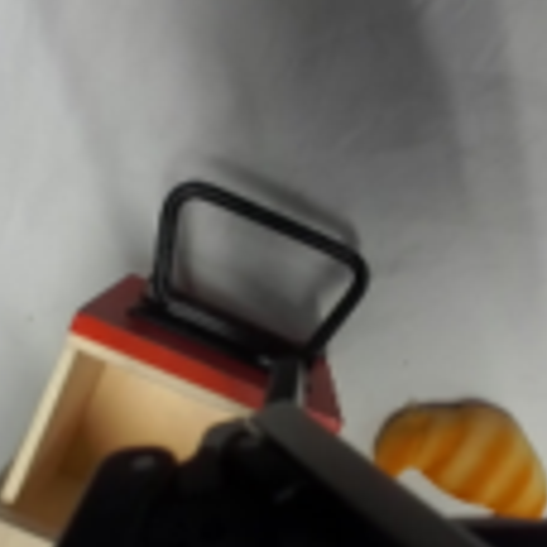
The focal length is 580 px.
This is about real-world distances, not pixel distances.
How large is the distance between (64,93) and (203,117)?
0.225ft

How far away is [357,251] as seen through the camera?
0.315 meters

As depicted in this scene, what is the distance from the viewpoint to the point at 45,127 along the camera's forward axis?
0.311 m

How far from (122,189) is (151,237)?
1.12 inches

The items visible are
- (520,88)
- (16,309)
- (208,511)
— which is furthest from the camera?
(16,309)

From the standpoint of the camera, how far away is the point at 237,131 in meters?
0.304

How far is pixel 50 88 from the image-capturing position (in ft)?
1.006

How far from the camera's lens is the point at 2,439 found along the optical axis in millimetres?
357

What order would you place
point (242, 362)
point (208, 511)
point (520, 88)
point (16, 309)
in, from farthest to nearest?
point (16, 309)
point (520, 88)
point (242, 362)
point (208, 511)

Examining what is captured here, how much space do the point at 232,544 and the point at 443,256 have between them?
0.240 m

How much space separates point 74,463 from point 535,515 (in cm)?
27.2

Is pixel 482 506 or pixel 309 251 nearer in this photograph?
pixel 309 251

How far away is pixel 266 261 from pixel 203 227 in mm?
38

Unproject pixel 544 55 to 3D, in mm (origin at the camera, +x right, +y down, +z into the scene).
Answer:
(137, -111, 284)

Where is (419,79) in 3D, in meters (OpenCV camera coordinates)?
(0.075, -0.099, 0.292)

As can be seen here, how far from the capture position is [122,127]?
30.8 centimetres

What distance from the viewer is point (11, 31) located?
30.1 cm

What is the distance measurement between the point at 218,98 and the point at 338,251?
0.099 metres

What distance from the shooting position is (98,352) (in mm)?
241

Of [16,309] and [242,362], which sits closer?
[242,362]

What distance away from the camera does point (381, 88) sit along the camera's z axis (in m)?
0.294

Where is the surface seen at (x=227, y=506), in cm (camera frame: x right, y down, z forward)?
(-0.8, 4.1, 10.3)

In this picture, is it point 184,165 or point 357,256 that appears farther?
point 184,165
